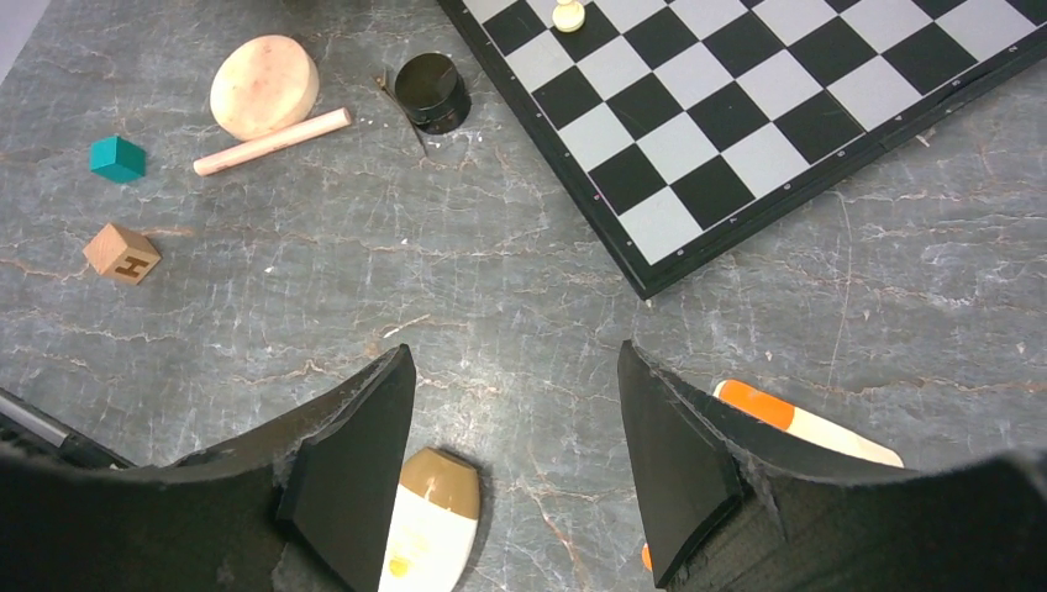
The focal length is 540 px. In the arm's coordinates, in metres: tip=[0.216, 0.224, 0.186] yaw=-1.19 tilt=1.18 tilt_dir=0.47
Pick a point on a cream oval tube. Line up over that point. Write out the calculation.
Cream oval tube: at (437, 492)
Spot straight below the gripper: (583, 406)
Offset right in the picture ≈ -0.080 m
Offset up in the picture ≈ -0.048 m
Picture right, in the arm's axes = (cos(yaw), sin(yaw)) = (cos(-1.19), sin(-1.19)) = (0.372, -0.928)
Picture up, in the arm's axes = (-sin(yaw), cos(yaw)) = (0.928, 0.372)
Move = offset right * picture right + offset up * picture up = -0.080 * (0.372, -0.928) + (-0.048) * (0.928, 0.372) = (-0.074, 0.056) m
New position = tip + move = (0.216, 0.224) + (-0.074, 0.056) = (0.142, 0.280) m
Distance to move = sqrt((-0.074)^2 + 0.056^2) = 0.093 m
Lined up before moving (within 0.02 m)? 0.093 >= 0.02, so no
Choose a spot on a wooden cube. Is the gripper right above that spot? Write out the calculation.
Wooden cube: at (121, 255)
Spot straight below the gripper: (583, 406)
Offset right in the picture ≈ -0.326 m
Offset up in the picture ≈ 0.109 m
Picture right, in the arm's axes = (cos(yaw), sin(yaw)) = (cos(-1.19), sin(-1.19)) = (0.372, -0.928)
Picture up, in the arm's axes = (-sin(yaw), cos(yaw)) = (0.928, 0.372)
Move = offset right * picture right + offset up * picture up = -0.326 * (0.372, -0.928) + 0.109 * (0.928, 0.372) = (-0.020, 0.343) m
New position = tip + move = (0.216, 0.224) + (-0.020, 0.343) = (0.196, 0.567) m
Distance to move = sqrt((-0.020)^2 + 0.343^2) = 0.344 m
Lined up (within 0.02 m)? 0.344 >= 0.02, so no
